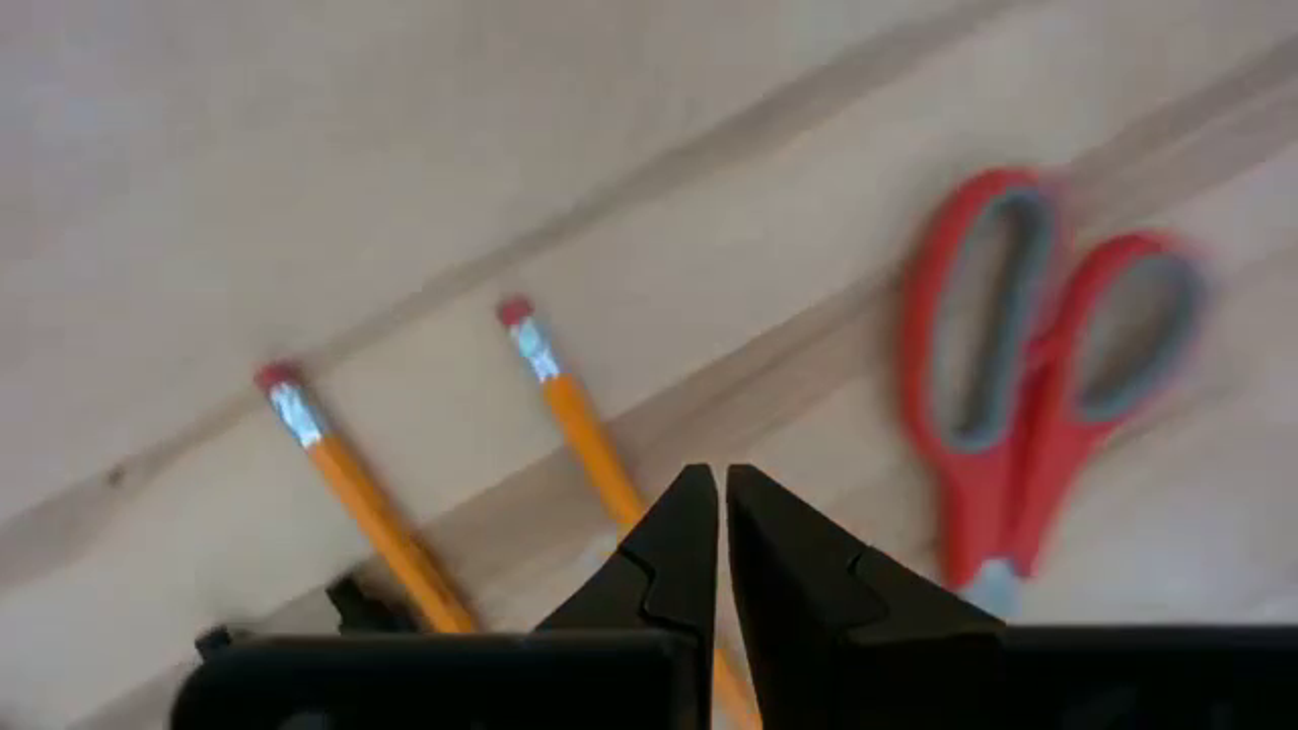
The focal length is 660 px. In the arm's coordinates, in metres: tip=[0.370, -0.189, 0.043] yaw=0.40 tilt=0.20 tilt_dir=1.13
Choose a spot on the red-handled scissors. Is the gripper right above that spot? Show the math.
Red-handled scissors: at (1006, 457)
Going straight down, the gripper lands at: (666, 409)
Offset right in the image ≈ 0.082 m
Offset up in the image ≈ -0.013 m
Image right, in the arm's axes = (cos(yaw), sin(yaw)) = (cos(0.40), sin(0.40)) = (0.921, 0.389)
Image up, in the arm's axes = (-sin(yaw), cos(yaw)) = (-0.389, 0.921)
Move = offset right * image right + offset up * image up = 0.082 * (0.921, 0.389) + (-0.013) * (-0.389, 0.921) = (0.081, 0.020) m
Goal = tip + move = (0.370, -0.189) + (0.081, 0.020) = (0.451, -0.169) m
Distance to move = sqrt(0.081^2 + 0.020^2) = 0.083 m
Lined up (within 0.02 m)? 0.083 >= 0.02, so no
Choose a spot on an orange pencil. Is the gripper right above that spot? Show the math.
Orange pencil: at (339, 467)
Going straight down, the gripper lands at: (666, 409)
Offset right in the image ≈ -0.074 m
Offset up in the image ≈ -0.009 m
Image right, in the arm's axes = (cos(yaw), sin(yaw)) = (cos(0.40), sin(0.40)) = (0.921, 0.389)
Image up, in the arm's axes = (-sin(yaw), cos(yaw)) = (-0.389, 0.921)
Move = offset right * image right + offset up * image up = -0.074 * (0.921, 0.389) + (-0.009) * (-0.389, 0.921) = (-0.065, -0.037) m
Goal = tip + move = (0.370, -0.189) + (-0.065, -0.037) = (0.305, -0.226) m
Distance to move = sqrt((-0.065)^2 + (-0.037)^2) = 0.075 m
Lined up (within 0.02 m)? 0.075 >= 0.02, so no
